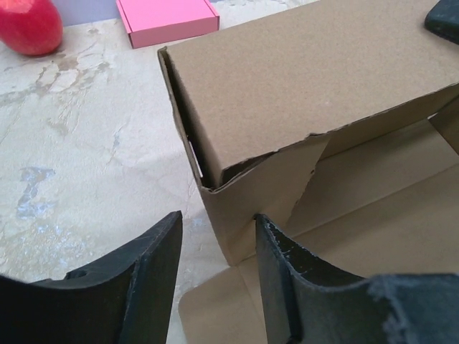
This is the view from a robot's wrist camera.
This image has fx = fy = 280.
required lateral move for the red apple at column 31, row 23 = Left.
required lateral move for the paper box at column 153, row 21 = Left.
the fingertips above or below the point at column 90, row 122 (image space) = Below.
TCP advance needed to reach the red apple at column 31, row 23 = 26 cm.
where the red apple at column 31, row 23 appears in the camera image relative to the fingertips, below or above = Above.
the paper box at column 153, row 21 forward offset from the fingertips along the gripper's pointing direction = 33 cm.
